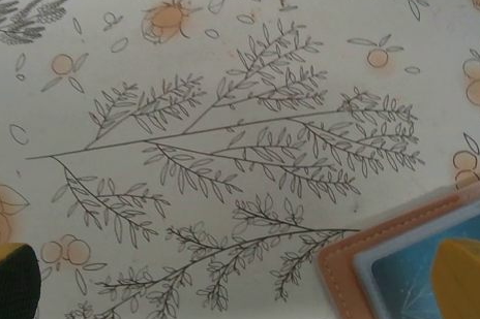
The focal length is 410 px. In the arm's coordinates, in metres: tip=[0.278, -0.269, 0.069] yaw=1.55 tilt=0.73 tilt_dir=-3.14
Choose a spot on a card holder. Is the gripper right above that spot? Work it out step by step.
Card holder: at (336, 257)
Going straight down, the gripper lands at: (237, 250)
Error right in the picture ≈ 0.037 m
Error up in the picture ≈ -0.003 m
Picture right, in the arm's axes = (cos(yaw), sin(yaw)) = (cos(1.55), sin(1.55)) = (0.021, 1.000)
Picture up, in the arm's axes = (-sin(yaw), cos(yaw)) = (-1.000, 0.021)
Move = error right · picture right + error up · picture up = 0.037 · (0.021, 1.000) + (-0.003) · (-1.000, 0.021) = (0.004, 0.037) m
Goal = tip + move = (0.278, -0.269) + (0.004, 0.037) = (0.282, -0.232) m
Distance to move = √(0.004² + 0.037²) = 0.037 m
Lined up (within 0.02 m)? 0.037 ≥ 0.02, so no
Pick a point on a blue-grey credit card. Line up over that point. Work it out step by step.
Blue-grey credit card: at (400, 275)
Going straight down, the gripper lands at: (237, 250)
Error right in the picture ≈ 0.057 m
Error up in the picture ≈ -0.009 m
Picture right, in the arm's axes = (cos(yaw), sin(yaw)) = (cos(1.55), sin(1.55)) = (0.021, 1.000)
Picture up, in the arm's axes = (-sin(yaw), cos(yaw)) = (-1.000, 0.021)
Move = error right · picture right + error up · picture up = 0.057 · (0.021, 1.000) + (-0.009) · (-1.000, 0.021) = (0.010, 0.057) m
Goal = tip + move = (0.278, -0.269) + (0.010, 0.057) = (0.288, -0.212) m
Distance to move = √(0.010² + 0.057²) = 0.058 m
Lined up before the move (within 0.02 m)? 0.058 ≥ 0.02, so no
